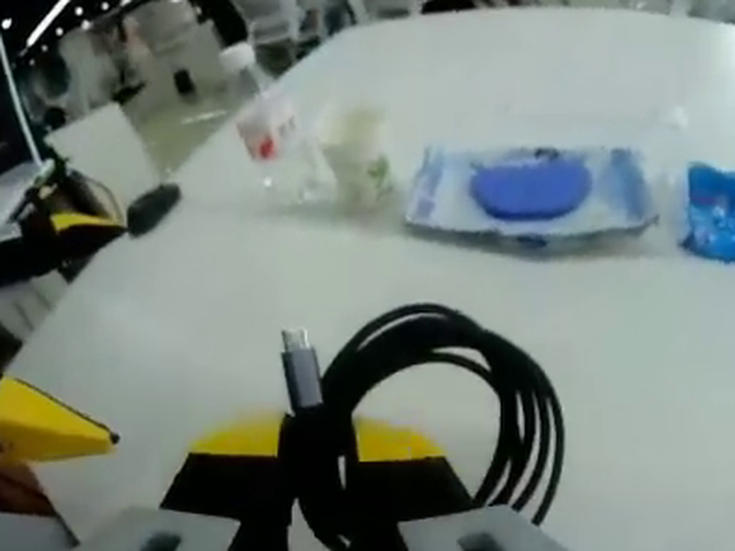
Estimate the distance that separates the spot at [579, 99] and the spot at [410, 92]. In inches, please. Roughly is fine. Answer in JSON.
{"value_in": 10}
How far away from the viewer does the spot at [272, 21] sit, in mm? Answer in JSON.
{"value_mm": 2351}
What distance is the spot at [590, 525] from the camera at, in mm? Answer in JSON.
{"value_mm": 150}
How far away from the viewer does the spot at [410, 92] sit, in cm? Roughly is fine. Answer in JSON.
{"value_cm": 53}
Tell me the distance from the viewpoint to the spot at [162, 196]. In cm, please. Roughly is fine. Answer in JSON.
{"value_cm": 49}
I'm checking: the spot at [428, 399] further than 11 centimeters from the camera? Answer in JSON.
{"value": true}
